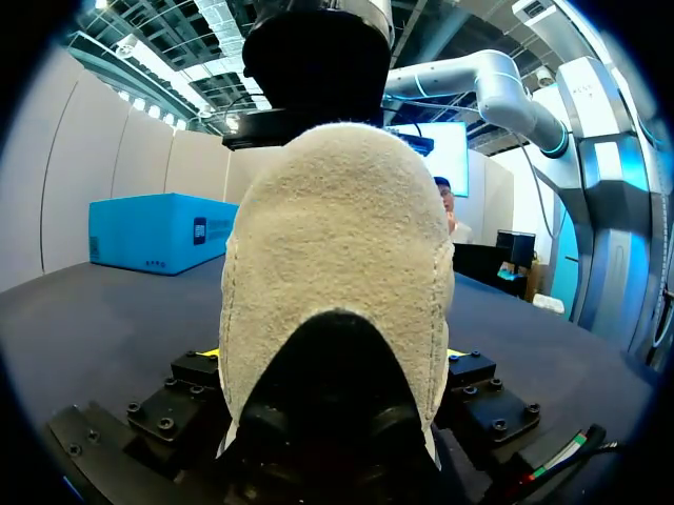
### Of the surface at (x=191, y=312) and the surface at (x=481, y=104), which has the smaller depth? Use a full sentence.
Looking at the surface at (x=191, y=312) and the surface at (x=481, y=104), what sits nearer the lens is the surface at (x=191, y=312).

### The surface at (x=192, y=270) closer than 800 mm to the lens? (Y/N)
Y

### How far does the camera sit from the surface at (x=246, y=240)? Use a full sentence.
In camera coordinates, the surface at (x=246, y=240) has a depth of 57 mm.

